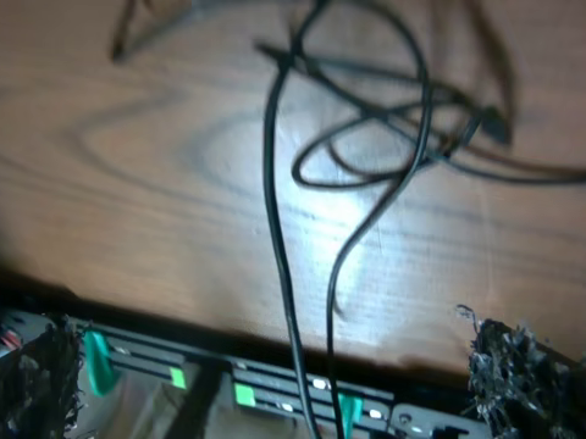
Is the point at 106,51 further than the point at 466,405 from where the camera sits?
No

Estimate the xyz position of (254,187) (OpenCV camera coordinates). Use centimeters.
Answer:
(-2.6, -2.2, 26.4)

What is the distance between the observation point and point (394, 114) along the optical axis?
22.1 centimetres

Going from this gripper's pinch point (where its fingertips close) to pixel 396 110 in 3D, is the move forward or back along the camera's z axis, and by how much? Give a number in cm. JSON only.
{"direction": "forward", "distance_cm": 12.5}

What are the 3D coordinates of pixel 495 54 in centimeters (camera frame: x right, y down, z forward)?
(9.7, -8.0, 19.7)

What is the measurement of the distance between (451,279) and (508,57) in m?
0.135

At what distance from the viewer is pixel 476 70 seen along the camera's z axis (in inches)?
7.95

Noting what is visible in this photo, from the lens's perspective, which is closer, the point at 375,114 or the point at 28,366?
the point at 28,366

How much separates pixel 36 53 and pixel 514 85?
0.289m

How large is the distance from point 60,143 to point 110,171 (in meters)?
0.043

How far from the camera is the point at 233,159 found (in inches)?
10.10

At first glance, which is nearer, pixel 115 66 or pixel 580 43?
pixel 580 43

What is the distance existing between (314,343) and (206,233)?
124 millimetres

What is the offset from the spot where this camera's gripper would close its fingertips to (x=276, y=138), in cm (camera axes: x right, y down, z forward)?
(-0.4, -8.4, 14.9)

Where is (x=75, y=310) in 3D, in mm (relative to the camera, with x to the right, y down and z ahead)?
(-209, 87, 364)

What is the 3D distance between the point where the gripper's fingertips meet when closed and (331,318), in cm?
21.6

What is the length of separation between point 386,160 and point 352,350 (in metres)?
0.161

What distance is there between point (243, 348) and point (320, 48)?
0.242m

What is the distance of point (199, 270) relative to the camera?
31.3 centimetres

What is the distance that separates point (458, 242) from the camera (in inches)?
9.83

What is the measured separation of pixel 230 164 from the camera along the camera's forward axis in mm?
259

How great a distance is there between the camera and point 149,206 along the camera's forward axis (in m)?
0.293

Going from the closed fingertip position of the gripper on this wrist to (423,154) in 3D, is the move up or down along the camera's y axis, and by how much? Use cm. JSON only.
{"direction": "up", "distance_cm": 7.1}

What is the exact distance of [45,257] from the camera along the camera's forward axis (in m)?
0.352

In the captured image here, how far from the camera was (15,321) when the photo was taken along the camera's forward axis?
0.363 m

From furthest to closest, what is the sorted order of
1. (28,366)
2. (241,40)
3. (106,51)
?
(106,51) > (241,40) > (28,366)

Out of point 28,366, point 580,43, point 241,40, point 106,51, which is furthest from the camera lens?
point 106,51
